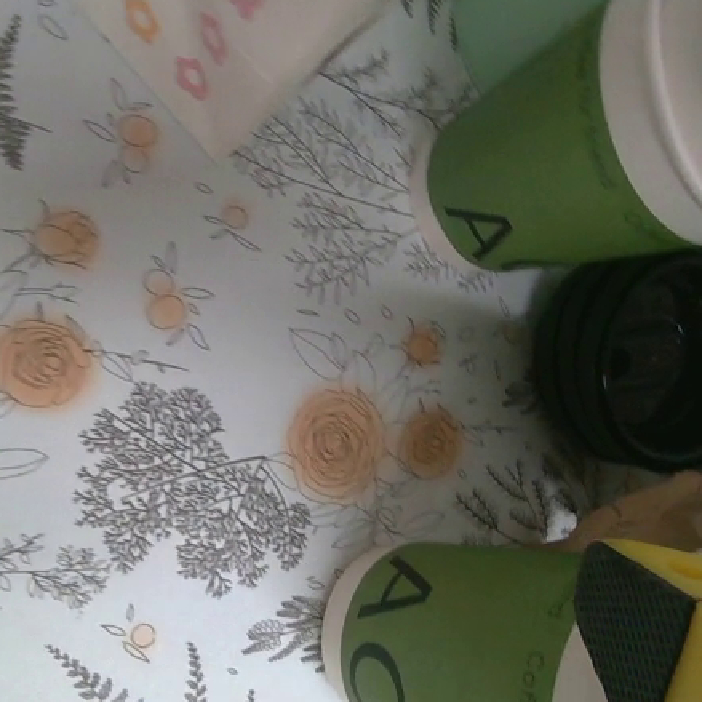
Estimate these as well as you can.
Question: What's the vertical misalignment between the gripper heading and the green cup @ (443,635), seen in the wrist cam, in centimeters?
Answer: down: 6.6 cm

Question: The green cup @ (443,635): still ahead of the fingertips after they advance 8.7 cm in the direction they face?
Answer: no

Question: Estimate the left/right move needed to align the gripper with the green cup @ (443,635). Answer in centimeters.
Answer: right: 4.6 cm

